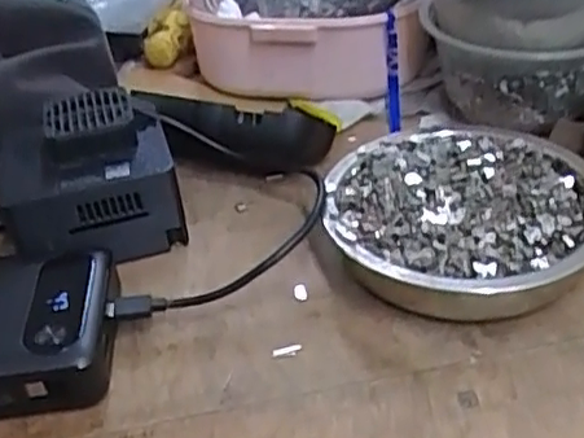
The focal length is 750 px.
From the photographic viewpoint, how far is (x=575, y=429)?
260 millimetres

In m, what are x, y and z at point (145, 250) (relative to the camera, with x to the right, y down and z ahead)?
(-0.068, 0.015, 0.351)

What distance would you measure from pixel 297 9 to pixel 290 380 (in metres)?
0.222

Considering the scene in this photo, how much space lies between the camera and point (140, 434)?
0.273 metres

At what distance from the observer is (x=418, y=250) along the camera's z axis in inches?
12.20

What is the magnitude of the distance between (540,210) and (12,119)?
261 millimetres

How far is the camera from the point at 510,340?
29.4 cm

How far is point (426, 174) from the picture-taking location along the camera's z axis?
13.51 inches

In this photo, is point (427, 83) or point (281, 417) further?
point (427, 83)

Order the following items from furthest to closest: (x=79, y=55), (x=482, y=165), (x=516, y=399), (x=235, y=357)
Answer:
(x=79, y=55) → (x=482, y=165) → (x=235, y=357) → (x=516, y=399)

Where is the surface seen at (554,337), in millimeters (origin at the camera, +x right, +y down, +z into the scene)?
(103, 46, 293)

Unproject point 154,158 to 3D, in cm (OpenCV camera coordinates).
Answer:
(-6.1, -2.7, 33.5)

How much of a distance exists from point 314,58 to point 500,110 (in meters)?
0.107

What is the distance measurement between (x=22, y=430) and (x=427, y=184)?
19.4 centimetres

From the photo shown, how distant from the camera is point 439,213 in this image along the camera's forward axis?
1.061 feet

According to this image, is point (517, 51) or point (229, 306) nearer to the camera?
point (229, 306)

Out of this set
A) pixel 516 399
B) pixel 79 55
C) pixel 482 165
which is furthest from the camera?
pixel 79 55

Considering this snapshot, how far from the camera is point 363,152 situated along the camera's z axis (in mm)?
359

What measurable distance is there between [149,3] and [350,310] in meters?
0.279

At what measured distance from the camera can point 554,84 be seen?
0.375 metres

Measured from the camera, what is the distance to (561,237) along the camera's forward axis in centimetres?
31.5

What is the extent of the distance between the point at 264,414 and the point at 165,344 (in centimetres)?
5.7

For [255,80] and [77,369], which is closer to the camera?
[77,369]
